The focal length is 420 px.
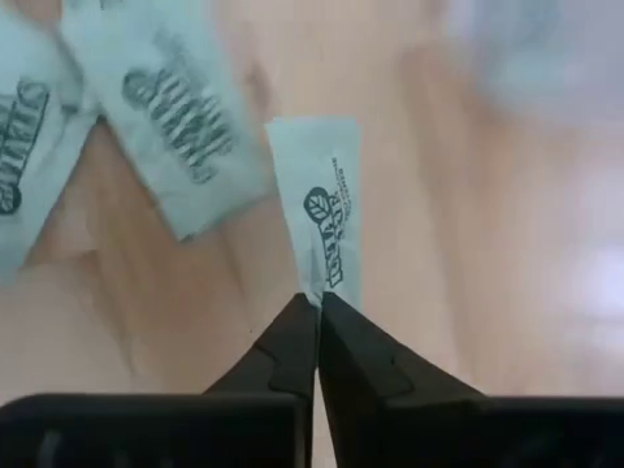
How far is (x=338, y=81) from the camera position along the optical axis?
13.9 cm

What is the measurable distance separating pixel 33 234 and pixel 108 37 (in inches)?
2.13

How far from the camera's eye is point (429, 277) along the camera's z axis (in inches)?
6.54

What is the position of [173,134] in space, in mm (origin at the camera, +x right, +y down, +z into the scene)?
(-38, -27, 115)

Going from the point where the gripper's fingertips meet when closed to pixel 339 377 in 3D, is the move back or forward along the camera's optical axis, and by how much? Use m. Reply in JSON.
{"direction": "back", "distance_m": 0.027}

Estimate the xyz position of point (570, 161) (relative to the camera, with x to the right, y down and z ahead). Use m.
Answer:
(0.112, -0.031, 0.195)

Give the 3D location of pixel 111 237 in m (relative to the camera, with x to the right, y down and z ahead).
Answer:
(-0.055, 0.001, 0.112)

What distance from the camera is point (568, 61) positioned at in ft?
0.612

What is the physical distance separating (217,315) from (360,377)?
0.227 feet

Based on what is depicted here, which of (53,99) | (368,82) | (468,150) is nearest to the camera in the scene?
(53,99)

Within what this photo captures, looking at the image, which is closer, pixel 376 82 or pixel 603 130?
pixel 376 82

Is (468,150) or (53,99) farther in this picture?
(468,150)

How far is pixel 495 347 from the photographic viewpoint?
7.38 inches

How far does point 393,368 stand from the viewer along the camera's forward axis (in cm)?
6.9

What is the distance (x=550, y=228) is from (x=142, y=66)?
0.176 m

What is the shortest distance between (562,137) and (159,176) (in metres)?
0.169

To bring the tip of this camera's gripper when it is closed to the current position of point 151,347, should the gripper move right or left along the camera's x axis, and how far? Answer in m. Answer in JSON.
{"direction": "left", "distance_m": 0.047}

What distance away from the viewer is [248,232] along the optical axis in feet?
0.428

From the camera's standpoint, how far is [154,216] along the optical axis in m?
0.117

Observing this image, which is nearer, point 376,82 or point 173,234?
point 173,234

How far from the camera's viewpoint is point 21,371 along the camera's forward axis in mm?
105

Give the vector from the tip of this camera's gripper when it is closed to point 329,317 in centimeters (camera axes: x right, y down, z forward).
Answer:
(0.3, -0.1, -1.8)

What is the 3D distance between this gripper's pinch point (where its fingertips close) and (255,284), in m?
0.030

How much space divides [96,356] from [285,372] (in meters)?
0.074

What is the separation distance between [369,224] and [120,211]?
0.082m

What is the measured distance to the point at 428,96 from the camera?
0.512 ft

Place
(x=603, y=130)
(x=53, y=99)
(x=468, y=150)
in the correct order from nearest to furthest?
(x=53, y=99)
(x=468, y=150)
(x=603, y=130)
